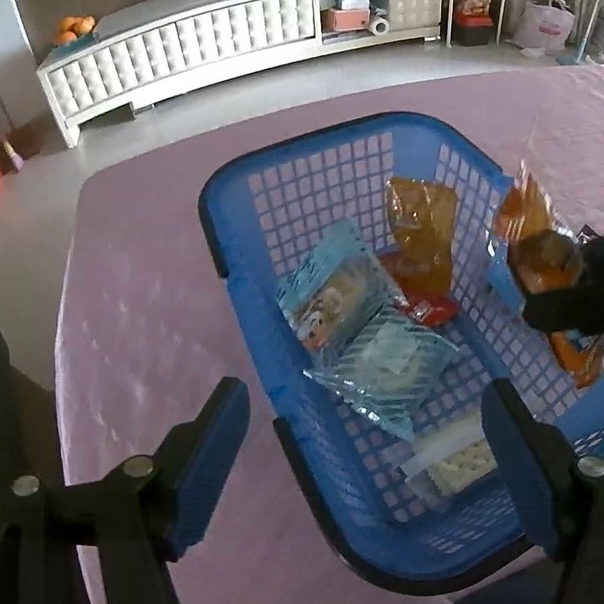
Vertical direction in the photo, the blue basket seen at (263, 208) to the pink cloth seen at (146, 321): down.
For the pink cloth seen at (146, 321) versus the snack packet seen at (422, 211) in the camera frame, the vertical direction is down.
Carrying the pink cloth seen at (146, 321) to the snack packet means a horizontal move to the right in the frame.
Carrying the pink cloth seen at (146, 321) to the blue basket seen at (263, 208) means a horizontal move to the right in the frame.
